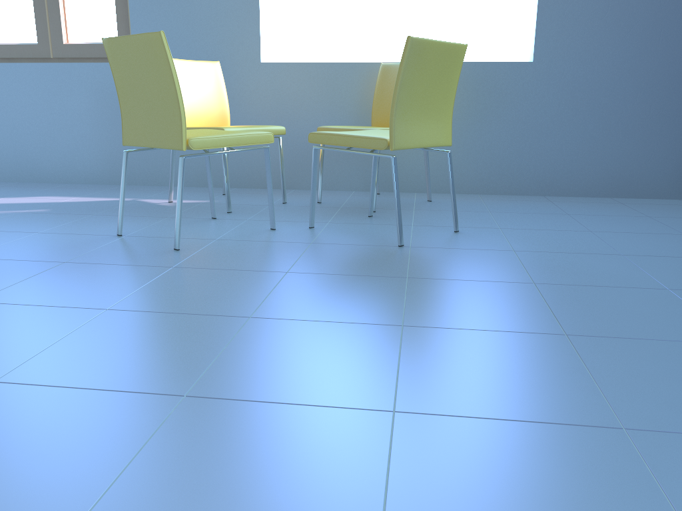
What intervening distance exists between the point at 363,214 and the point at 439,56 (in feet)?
2.83

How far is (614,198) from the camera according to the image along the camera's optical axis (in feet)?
10.5

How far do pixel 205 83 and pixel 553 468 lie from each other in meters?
2.65

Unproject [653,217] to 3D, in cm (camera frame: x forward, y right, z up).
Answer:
(267, 141, 17)

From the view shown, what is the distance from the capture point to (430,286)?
162cm

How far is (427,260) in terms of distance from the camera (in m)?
1.89

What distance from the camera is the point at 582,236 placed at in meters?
2.26

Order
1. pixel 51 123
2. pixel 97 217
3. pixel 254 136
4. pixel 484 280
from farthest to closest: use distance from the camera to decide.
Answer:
pixel 51 123 → pixel 97 217 → pixel 254 136 → pixel 484 280

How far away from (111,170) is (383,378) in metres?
3.01

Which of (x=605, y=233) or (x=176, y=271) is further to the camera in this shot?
(x=605, y=233)

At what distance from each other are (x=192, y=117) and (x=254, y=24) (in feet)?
2.40

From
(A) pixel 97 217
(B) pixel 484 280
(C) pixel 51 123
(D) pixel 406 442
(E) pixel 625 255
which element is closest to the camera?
(D) pixel 406 442

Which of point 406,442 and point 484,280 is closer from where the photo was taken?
point 406,442

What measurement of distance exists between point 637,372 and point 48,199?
2.86m

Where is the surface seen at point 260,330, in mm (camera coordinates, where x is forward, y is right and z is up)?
(1292, -176, -164)

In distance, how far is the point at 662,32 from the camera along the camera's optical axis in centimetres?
301

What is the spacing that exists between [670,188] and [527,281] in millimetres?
2008

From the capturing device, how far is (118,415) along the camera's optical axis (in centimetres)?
93

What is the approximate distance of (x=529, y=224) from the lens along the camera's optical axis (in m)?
2.48

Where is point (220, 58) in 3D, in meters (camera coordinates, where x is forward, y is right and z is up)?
(3.34, -0.68, 1.12)

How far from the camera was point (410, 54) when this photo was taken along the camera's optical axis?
1934 mm

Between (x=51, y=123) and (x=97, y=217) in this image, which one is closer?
(x=97, y=217)

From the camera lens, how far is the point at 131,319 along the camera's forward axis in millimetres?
1350
